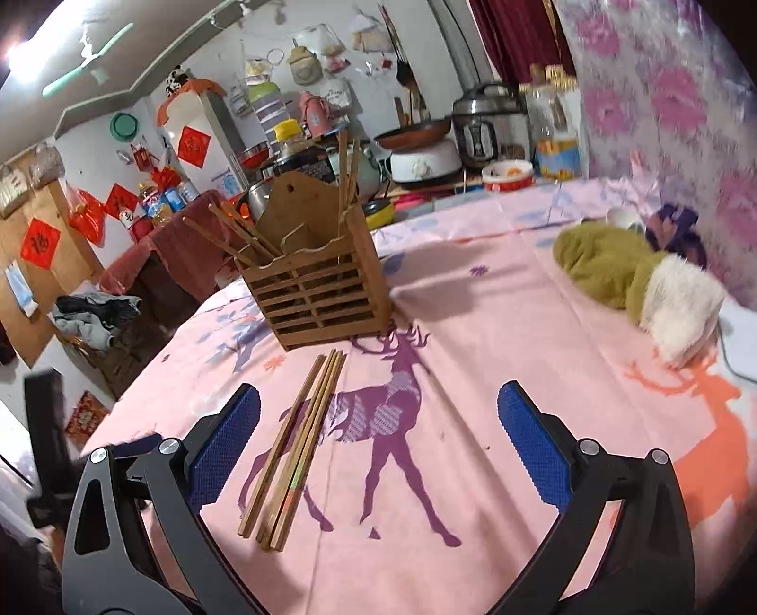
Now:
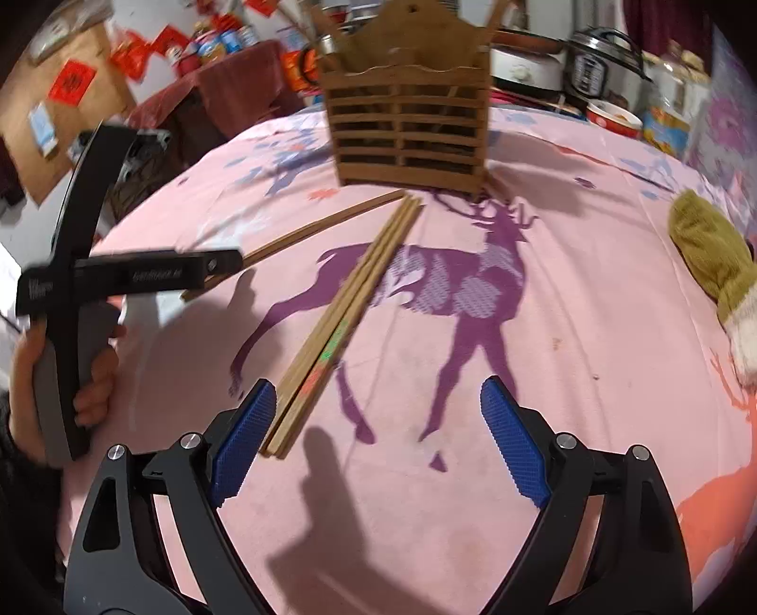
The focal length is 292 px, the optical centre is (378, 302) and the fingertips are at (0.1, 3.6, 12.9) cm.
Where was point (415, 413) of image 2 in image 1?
[354, 507]
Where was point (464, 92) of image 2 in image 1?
[344, 259]
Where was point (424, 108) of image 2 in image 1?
[321, 280]
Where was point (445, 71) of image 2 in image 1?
[323, 248]
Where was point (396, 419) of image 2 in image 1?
[343, 513]
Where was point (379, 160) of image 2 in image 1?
[305, 327]
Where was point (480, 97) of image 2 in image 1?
[355, 259]
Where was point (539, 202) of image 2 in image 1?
[434, 315]
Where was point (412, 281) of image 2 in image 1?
[341, 420]
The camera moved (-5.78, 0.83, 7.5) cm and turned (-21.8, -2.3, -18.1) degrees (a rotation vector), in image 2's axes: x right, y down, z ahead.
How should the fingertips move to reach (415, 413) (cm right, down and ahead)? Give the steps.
Same point in image 1: (354, 507)
Lens distortion: too large to triangulate
Depth ≈ 12.6 cm
Right of the camera ≈ 1.7 cm
Down from the camera ≈ 5.1 cm
Offset = (right, down, depth) - fingertips = (1.7, 5.1, 12.6) - (0.1, 3.6, 12.9) = (1.6, 1.5, -0.3) cm
Between the fingers? maybe
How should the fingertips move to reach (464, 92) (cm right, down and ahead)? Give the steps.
Same point in image 1: (344, 259)
Lens distortion: too large to triangulate
Depth ≈ 16.9 cm
Right of the camera ≈ 6.4 cm
Down from the camera ≈ -15.6 cm
Offset = (right, down, depth) - fingertips = (6.4, -15.6, 16.9) - (0.1, 3.6, 12.9) = (6.3, -19.2, 4.0) cm
Between the fingers? no
